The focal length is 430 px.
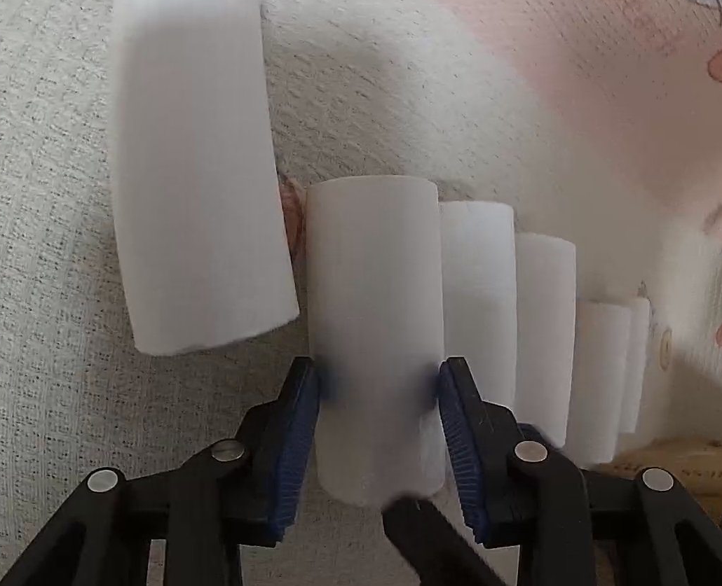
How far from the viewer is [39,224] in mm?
94

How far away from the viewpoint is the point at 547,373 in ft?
0.586

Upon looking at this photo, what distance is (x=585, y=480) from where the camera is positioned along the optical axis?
7.0cm

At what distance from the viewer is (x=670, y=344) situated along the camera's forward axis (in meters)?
0.451

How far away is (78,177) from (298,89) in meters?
0.084

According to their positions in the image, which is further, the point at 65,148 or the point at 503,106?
the point at 503,106

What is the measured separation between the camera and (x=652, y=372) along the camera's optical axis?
0.397 metres

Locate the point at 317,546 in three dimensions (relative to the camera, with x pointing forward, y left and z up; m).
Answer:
(0.147, 0.018, -0.099)

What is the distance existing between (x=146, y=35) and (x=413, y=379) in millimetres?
113

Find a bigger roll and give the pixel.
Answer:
(197,159)

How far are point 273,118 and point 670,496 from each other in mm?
155

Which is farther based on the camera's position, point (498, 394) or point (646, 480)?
point (498, 394)

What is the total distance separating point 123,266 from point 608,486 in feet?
0.383

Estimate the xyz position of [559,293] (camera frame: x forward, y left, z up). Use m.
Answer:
(0.184, -0.090, -0.001)

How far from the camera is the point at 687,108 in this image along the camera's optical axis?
315 millimetres

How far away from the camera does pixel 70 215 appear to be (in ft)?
0.327

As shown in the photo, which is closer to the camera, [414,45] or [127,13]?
[127,13]

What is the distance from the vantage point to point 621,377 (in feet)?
0.784

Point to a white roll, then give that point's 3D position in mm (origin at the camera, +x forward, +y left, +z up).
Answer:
(373, 332), at (112, -3, -10)

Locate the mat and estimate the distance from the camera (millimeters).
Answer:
(43,388), 94 millimeters
